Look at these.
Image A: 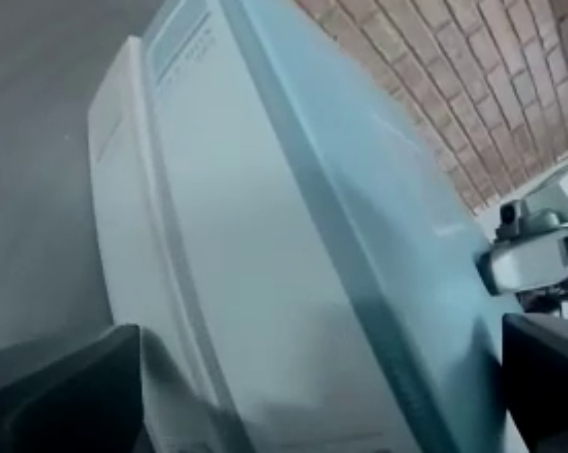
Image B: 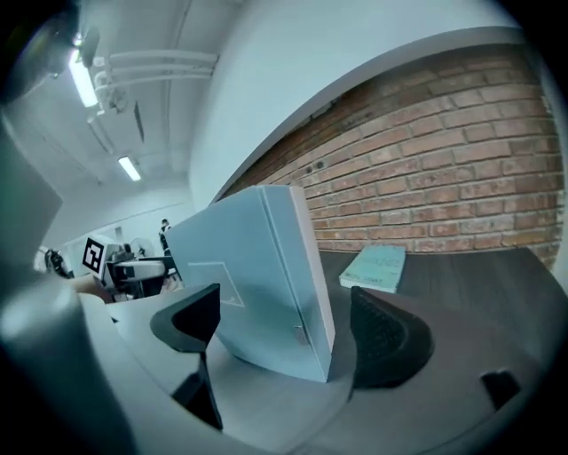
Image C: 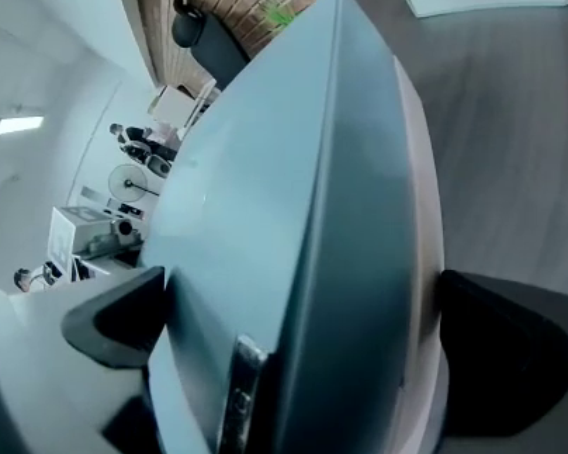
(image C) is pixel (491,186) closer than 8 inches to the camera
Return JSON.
{"answer": true}
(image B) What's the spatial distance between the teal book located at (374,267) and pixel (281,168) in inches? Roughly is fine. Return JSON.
{"answer_in": 29}
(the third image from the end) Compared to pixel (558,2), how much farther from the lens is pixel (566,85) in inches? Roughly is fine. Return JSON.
{"answer_in": 7}
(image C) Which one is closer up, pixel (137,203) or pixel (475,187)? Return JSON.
{"answer": "pixel (475,187)"}
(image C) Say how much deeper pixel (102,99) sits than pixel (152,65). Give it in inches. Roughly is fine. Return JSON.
{"answer_in": 39}
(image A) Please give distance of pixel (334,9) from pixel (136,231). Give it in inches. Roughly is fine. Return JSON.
{"answer_in": 24}
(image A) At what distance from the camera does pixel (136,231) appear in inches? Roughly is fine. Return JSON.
{"answer_in": 4}
